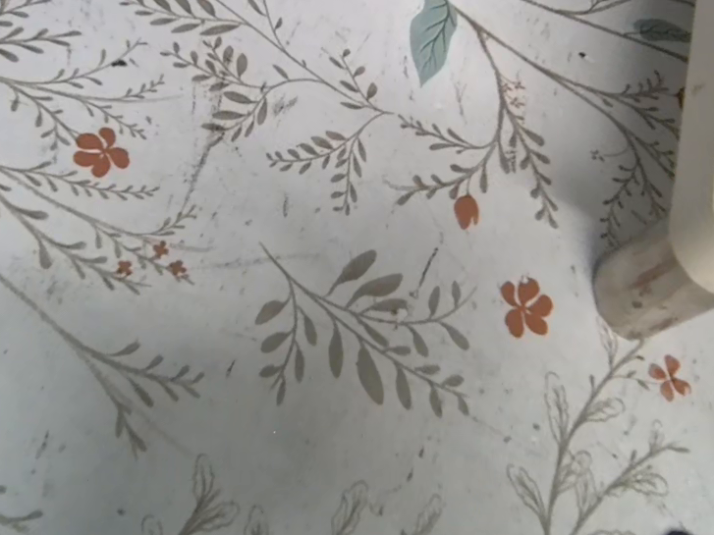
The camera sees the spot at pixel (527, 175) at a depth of 21.1 cm.
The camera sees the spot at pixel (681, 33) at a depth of 24.6 cm.
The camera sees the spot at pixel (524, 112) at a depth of 21.8 cm.
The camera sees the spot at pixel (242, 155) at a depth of 19.0 cm.
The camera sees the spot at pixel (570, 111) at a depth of 22.2 cm.
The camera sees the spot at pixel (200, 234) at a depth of 18.0 cm.
